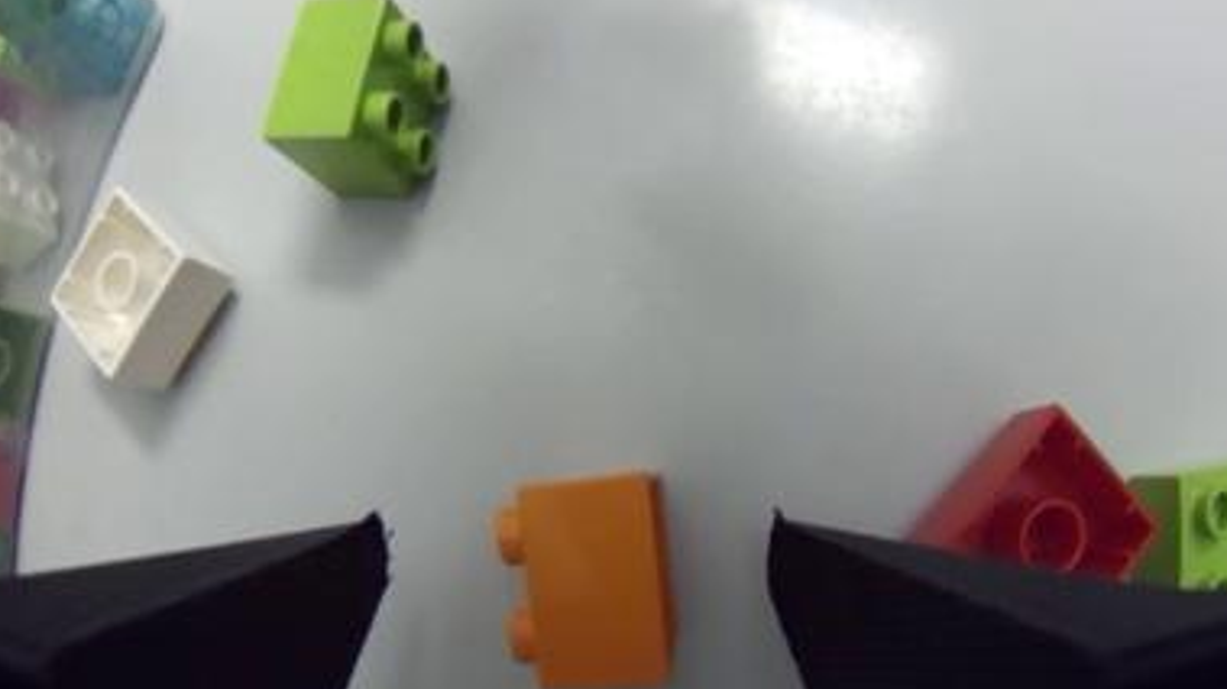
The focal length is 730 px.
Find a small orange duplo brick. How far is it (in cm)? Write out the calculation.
Location: (603, 612)
Opposite edges: (527, 591), (669, 575)
Size in the image = √((669 − 527)² + (591 − 575)²) = 143 px
Actual size ≈ 2.0 cm
Depth = focal length × actual size ÷ size in the image = 730 × 2.0 ÷ 143 = 10.2 cm
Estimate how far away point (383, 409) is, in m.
0.14
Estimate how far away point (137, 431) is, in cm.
15.3
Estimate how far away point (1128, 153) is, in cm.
12.4
